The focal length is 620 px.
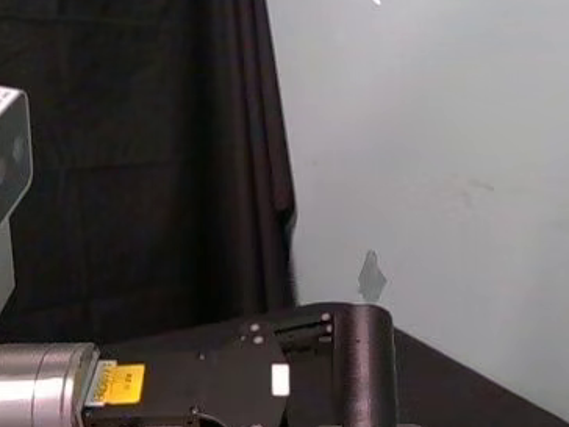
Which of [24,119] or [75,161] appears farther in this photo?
[75,161]

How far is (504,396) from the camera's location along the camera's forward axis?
1.730 feet

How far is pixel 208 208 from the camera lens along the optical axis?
0.970 metres

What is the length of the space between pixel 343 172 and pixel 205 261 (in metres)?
0.288

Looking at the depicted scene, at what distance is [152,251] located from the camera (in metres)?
0.940

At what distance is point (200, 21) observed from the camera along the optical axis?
3.039ft

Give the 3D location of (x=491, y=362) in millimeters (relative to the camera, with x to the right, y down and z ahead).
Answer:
(201, 144, 575)

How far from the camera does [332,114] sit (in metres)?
0.829

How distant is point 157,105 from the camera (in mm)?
915

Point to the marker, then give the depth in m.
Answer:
(368, 413), 0.152 m

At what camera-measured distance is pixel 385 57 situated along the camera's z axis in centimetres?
69.2

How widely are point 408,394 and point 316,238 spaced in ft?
1.316

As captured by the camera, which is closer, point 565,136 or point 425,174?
point 565,136

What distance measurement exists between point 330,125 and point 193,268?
31.8 centimetres

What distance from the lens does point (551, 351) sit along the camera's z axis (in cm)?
50.1

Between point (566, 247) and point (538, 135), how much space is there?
0.096 meters

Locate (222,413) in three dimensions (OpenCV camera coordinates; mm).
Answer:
(-29, 94, 287)

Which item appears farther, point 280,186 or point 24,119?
point 280,186
